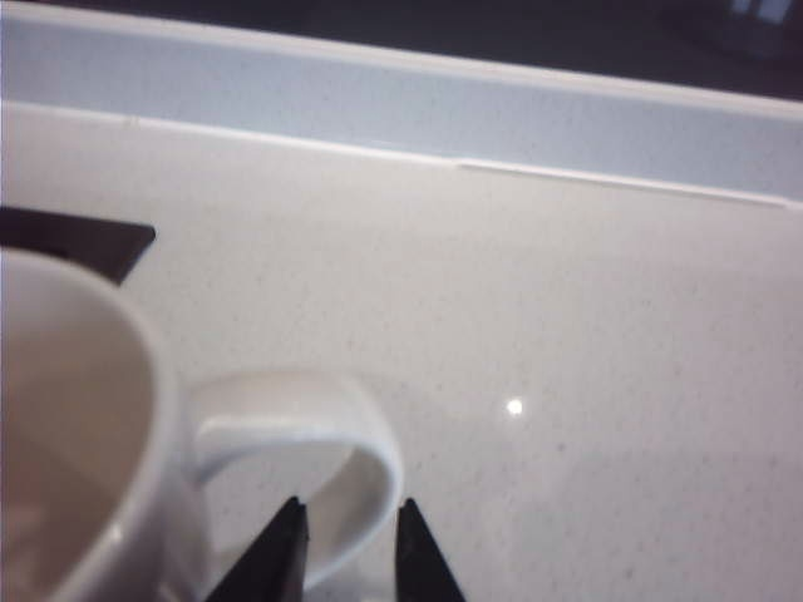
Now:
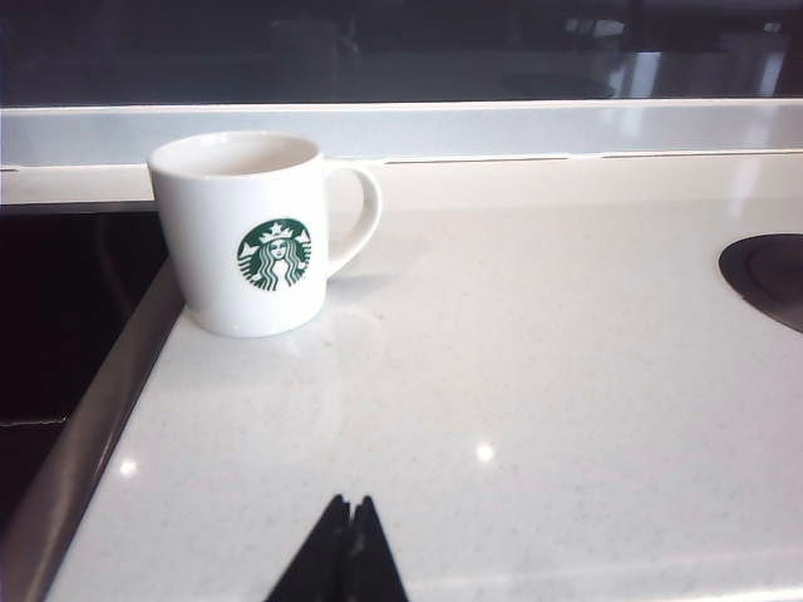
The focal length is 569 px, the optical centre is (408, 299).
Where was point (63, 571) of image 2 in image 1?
out of view
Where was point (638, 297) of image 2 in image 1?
out of view
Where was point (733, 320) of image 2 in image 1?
out of view
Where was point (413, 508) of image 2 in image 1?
out of view
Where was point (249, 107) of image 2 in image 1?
[233, 34]
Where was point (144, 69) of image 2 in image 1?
out of view
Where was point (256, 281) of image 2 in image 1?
out of view
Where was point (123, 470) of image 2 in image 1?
out of view
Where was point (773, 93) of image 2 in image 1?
out of view
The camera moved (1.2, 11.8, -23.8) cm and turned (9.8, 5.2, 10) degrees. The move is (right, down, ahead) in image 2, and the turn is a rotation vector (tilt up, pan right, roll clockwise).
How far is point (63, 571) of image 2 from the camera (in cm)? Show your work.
Same point in image 1: out of view, so can't triangulate
Depth by eye ≈ 18.7 cm
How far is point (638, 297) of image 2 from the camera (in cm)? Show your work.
Same point in image 1: out of view, so can't triangulate
Depth by eye ≈ 34.7 cm
